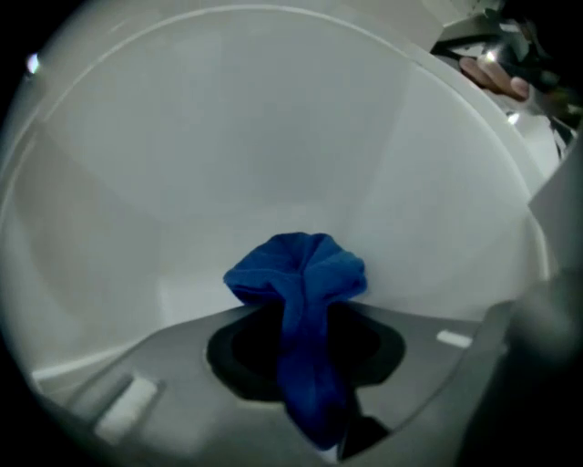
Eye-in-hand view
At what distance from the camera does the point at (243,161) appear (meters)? 0.149
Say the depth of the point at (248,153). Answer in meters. 0.147
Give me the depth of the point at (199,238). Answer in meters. 0.157
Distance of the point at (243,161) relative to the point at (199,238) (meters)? 0.112
